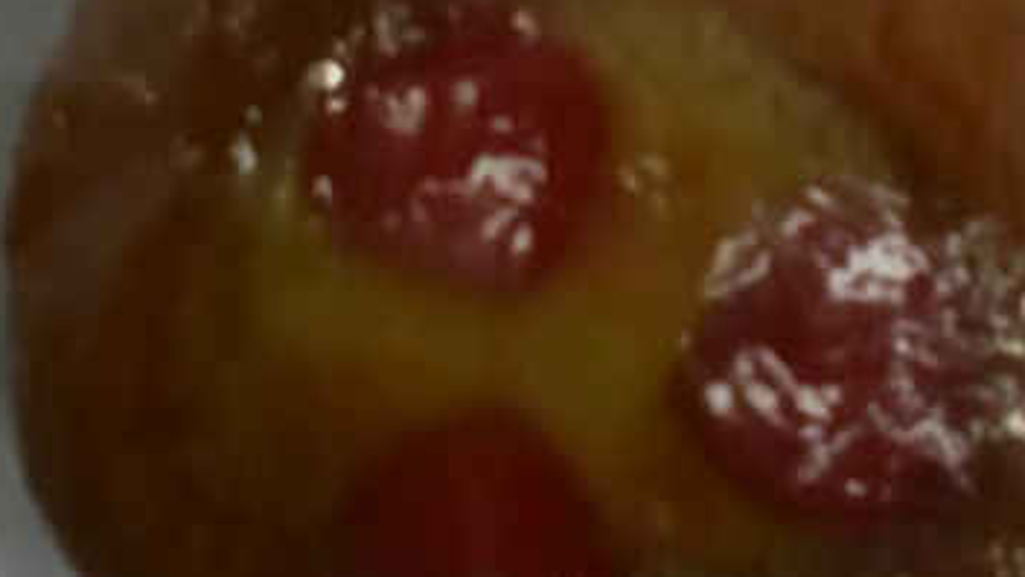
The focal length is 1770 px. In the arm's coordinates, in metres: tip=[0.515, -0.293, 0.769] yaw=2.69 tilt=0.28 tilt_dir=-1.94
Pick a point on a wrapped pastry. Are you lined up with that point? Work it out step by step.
Wrapped pastry: at (592, 240)
Going straight down, the gripper lands at: (561, 477)
Gap right in the picture ≈ 0.001 m
Gap up in the picture ≈ 0.019 m
Picture right, in the arm's axes = (cos(yaw), sin(yaw)) = (cos(2.69), sin(2.69)) = (-0.900, 0.436)
Picture up, in the arm's axes = (-sin(yaw), cos(yaw)) = (-0.436, -0.900)
Move = gap right × picture right + gap up × picture up = 0.001 × (-0.900, 0.436) + 0.019 × (-0.436, -0.900) = (-0.009, -0.017) m
Target = tip + move = (0.515, -0.293) + (-0.009, -0.017) = (0.506, -0.310) m
Distance to move = √((-0.009)² + (-0.017)²) = 0.019 m
Lined up (within 0.02 m)? 0.019 < 0.02, so yes
